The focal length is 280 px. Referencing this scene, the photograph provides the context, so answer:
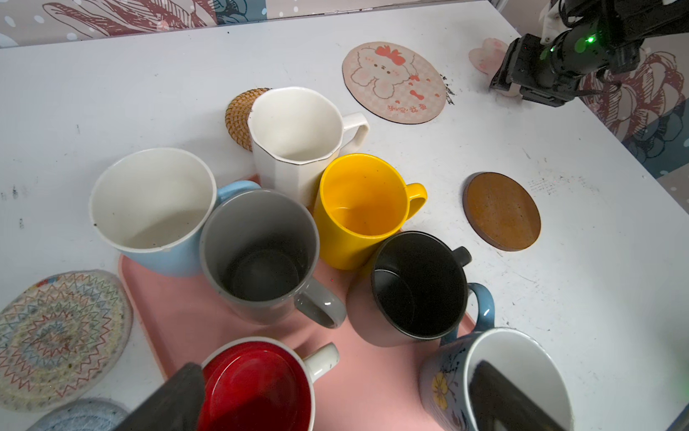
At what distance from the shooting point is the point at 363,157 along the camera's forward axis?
0.857ft

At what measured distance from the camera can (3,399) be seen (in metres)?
0.21

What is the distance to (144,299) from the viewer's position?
0.26m

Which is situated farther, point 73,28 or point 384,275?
point 73,28

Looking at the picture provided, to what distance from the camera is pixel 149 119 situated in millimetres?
344

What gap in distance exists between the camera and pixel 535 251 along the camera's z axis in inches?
15.20

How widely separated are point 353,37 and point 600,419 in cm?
59.2

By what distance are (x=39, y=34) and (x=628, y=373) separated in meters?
0.86

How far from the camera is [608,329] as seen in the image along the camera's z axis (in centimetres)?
35.8

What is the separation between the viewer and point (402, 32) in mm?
537

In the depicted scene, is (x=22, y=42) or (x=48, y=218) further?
(x=22, y=42)

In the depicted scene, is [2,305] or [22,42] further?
[22,42]

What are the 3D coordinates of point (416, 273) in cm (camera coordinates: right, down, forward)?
(7.3, 5.6, 29.4)

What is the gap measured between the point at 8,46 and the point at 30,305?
37.1cm

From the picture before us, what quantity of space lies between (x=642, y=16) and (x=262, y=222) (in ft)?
1.35

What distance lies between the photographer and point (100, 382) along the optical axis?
233 mm

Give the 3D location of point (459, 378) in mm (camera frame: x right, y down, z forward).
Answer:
(79, 105, 198)
